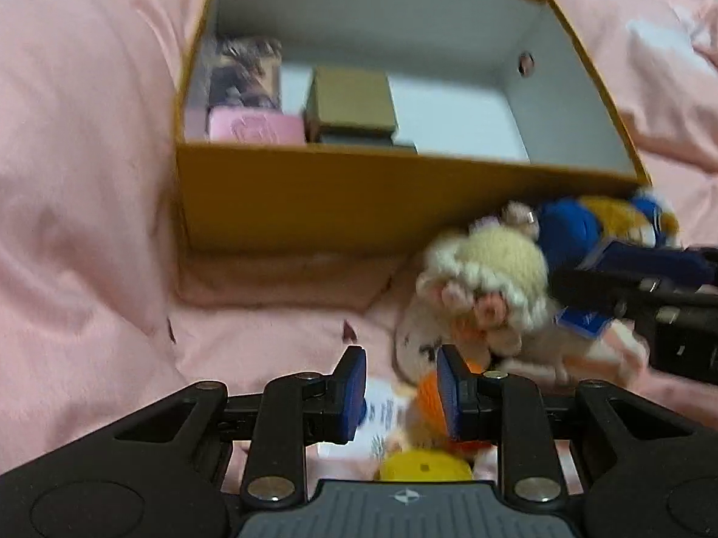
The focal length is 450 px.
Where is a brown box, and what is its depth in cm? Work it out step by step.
Location: (350, 102)
Edges: (305, 104), (394, 107)
Apparent size = sqrt((394 - 305)**2 + (107 - 104)**2) = 89 px
Real size ~ 6.6 cm
Distance from the camera = focal length * real size / apparent size = 450 * 6.6 / 89 = 33.4 cm
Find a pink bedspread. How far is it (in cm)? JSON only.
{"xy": [39, 146], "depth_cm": 13.5}
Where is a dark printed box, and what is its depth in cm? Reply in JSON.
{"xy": [245, 71], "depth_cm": 31.8}
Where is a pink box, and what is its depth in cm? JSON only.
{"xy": [255, 125], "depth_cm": 30.3}
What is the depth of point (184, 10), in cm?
31.7
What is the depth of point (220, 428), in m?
0.09
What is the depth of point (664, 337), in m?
0.12
